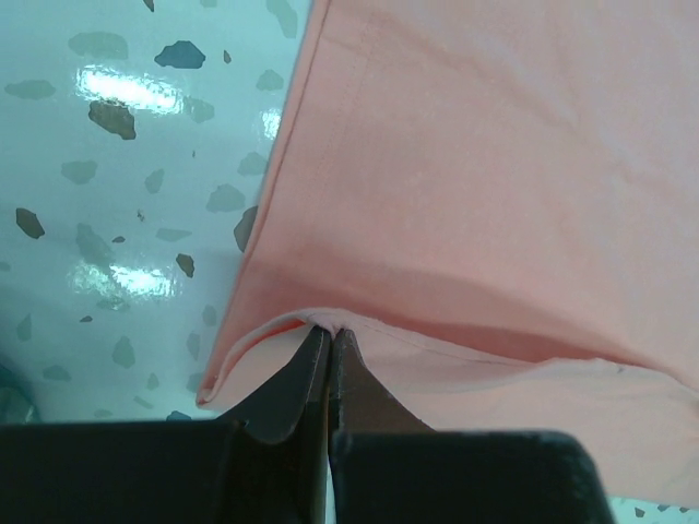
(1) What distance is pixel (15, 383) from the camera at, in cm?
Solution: 19.6
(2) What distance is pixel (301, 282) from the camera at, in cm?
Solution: 22.4
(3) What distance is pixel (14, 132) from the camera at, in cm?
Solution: 17.1
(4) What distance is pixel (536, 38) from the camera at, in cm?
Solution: 22.2
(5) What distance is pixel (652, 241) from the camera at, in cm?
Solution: 28.8
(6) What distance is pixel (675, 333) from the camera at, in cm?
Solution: 32.2
